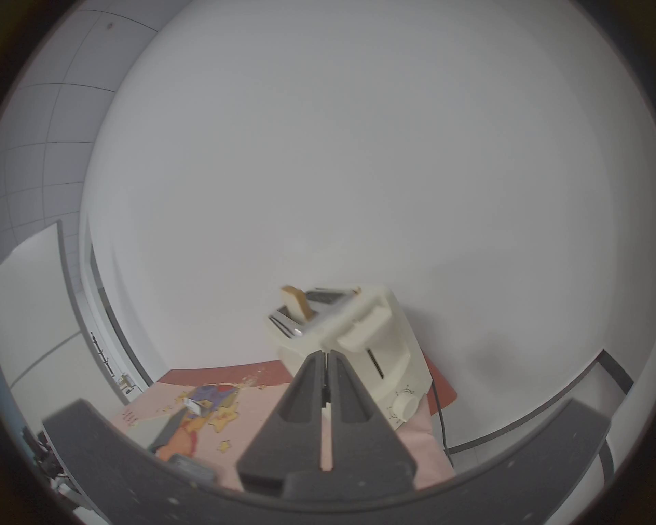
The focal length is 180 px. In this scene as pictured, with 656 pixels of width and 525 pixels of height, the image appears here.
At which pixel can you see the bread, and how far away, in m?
(298, 303), 0.195 m

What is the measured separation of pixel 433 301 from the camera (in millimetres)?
313

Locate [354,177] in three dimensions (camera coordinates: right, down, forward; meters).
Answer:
(0.049, -0.153, 0.300)

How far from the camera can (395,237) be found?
1.005 ft

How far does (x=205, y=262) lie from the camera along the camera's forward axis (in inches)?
17.02

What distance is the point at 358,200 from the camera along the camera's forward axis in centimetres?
30.8

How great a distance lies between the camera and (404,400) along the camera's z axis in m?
0.141

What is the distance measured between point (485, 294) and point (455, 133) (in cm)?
31.5

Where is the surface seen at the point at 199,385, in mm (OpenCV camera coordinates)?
(-429, 413, 438)

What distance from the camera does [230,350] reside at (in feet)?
1.611

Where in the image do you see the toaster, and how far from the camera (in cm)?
(383, 355), 14.3 cm

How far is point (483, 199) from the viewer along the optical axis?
9.72 inches

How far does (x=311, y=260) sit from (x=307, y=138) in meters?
0.243

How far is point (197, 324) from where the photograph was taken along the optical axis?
0.508 m

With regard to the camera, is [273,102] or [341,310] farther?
[273,102]

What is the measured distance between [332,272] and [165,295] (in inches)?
26.26

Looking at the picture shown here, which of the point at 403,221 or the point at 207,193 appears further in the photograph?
the point at 207,193

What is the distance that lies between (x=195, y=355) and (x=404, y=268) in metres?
0.811

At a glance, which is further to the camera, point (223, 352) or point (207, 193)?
point (223, 352)
